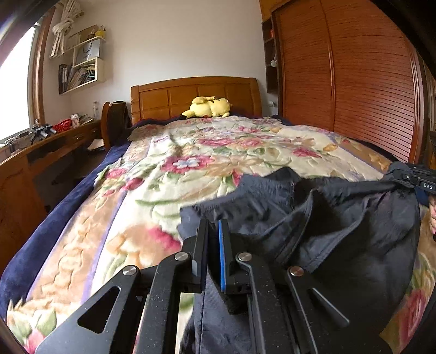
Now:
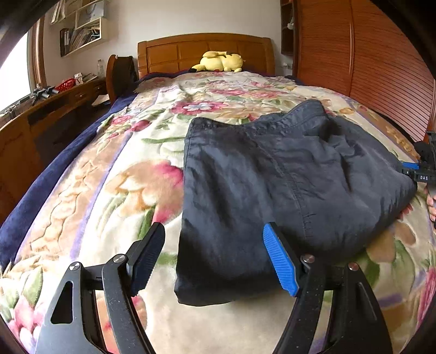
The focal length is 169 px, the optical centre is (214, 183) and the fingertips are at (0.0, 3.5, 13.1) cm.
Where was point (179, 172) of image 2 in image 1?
[169, 237]
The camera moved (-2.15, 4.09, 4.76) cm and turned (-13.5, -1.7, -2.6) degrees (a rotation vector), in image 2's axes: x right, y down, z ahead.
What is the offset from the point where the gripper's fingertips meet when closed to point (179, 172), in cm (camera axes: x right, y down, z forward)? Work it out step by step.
Same point in image 1: (169, 237)
Lens distortion: too large to triangulate
Depth ≈ 25.4 cm
Right of the camera = (x - centre x) × depth / focal length = (179 - 214) × 25.4 / 169 = -5.3 cm
Down from the camera = (y - centre y) × depth / focal length = (172 - 183) × 25.4 / 169 = -1.7 cm
From the fingertips = (right, down, depth) - fingertips = (-5.3, -1.7, 25.4) - (0.0, 3.5, 13.1) = (-5.3, -5.2, 12.3) cm
Between the fingers? no
